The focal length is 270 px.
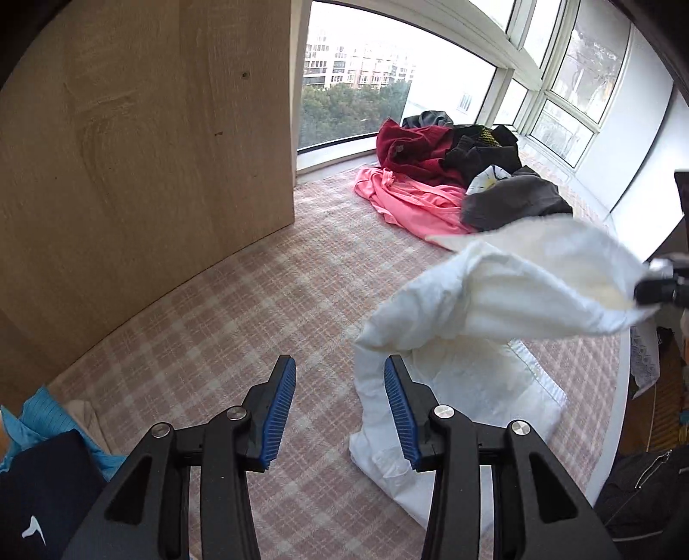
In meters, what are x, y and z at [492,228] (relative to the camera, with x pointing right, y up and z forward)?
(0.230, 0.096, 0.346)

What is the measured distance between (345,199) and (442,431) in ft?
1.162

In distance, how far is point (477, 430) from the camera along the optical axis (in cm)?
6.9

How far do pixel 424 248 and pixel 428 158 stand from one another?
0.186 m

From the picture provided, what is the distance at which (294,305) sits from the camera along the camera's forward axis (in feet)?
0.873

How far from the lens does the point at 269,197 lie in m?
0.272

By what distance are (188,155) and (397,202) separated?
0.921 feet

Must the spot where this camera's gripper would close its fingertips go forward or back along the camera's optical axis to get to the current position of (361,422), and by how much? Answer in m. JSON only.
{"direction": "forward", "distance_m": 0.080}

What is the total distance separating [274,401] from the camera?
0.089 m

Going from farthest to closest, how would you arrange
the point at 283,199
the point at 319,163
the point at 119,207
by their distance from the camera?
1. the point at 319,163
2. the point at 283,199
3. the point at 119,207

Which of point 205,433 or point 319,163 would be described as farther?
point 319,163

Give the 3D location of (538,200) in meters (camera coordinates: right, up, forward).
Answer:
(0.328, 0.151, 0.329)

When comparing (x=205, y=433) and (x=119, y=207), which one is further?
(x=119, y=207)

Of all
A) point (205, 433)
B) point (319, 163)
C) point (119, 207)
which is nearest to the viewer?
point (205, 433)

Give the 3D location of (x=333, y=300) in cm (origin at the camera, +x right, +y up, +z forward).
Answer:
(-0.7, -0.9, 27.6)

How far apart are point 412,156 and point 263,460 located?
1.518 feet

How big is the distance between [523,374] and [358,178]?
1.174 feet

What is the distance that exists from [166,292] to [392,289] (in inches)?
10.02

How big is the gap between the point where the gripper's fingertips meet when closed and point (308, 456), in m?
0.120

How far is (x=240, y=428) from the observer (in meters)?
0.074

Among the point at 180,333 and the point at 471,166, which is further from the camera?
the point at 471,166

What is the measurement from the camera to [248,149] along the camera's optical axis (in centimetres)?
20.9

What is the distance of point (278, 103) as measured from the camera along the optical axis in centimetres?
19.0

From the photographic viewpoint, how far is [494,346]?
0.258m

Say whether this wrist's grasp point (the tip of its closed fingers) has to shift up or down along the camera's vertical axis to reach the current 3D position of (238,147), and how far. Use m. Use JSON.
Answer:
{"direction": "up", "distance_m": 0.164}

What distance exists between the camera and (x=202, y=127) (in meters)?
0.160

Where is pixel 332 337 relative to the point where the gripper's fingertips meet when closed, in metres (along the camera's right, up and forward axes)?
(-0.008, -0.009, 0.122)
